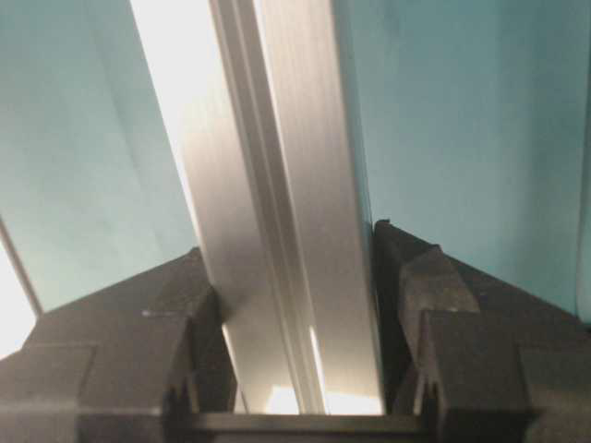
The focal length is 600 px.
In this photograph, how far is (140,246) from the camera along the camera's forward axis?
50.0cm

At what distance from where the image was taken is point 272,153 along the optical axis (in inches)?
4.06

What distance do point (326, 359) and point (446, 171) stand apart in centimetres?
34.5

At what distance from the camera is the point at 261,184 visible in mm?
105

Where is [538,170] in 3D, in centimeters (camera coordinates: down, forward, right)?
(-4.3, 43.1, 17.7)

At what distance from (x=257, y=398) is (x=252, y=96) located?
2.48 inches

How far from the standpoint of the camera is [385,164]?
445mm

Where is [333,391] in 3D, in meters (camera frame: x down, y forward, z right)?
(0.033, 0.122, 0.009)

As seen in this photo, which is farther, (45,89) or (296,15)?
(45,89)

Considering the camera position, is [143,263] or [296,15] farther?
[143,263]

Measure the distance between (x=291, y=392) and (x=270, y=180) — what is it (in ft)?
0.15

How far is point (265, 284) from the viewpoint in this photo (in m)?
0.11

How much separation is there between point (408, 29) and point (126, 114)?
8.33 inches

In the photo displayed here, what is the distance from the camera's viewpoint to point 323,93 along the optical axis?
97mm

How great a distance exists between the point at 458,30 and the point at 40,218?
35.6cm

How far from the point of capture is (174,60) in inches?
3.83

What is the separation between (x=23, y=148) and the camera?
470mm

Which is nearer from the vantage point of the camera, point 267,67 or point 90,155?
point 267,67

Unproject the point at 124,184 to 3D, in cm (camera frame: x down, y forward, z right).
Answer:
(-3.6, 47.4, -13.2)

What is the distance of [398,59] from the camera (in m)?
0.41
